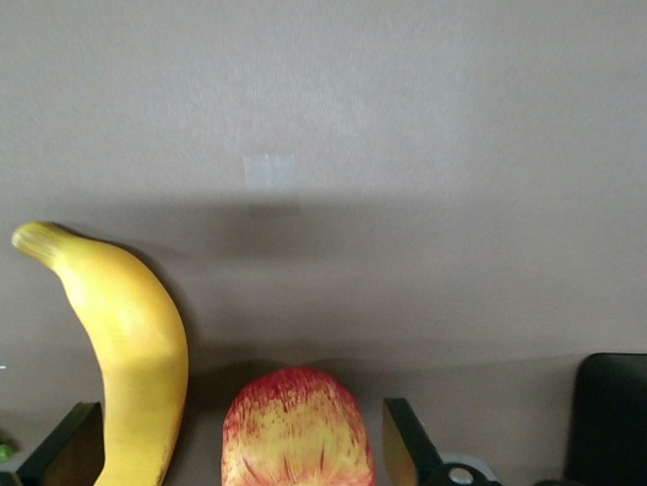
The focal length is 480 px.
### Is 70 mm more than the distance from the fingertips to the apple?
Yep.

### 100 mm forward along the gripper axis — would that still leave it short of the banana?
Nope.

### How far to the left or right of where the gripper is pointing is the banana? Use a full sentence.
Centering the tool tip on the banana calls for a sideways translation of 54 mm left.

